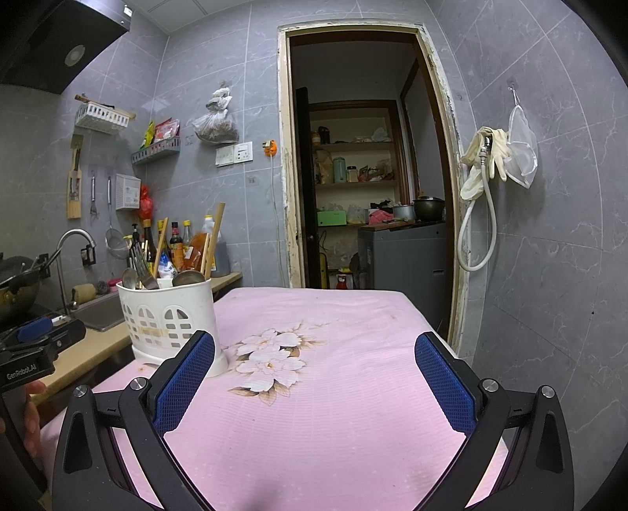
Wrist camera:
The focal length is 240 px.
Query: Can you estimate how far the spot at (422, 102) is from the spot at (369, 382)? Measure in cm. Leave out the unit.
Result: 183.9
Query: Work out whether the spot at (163, 91) or the spot at (369, 382) is the more distant one.
Result: spot at (163, 91)
Query: Distance of the spot at (215, 228) from the lens? Measure in cm. Leave out the unit.
Result: 28.2
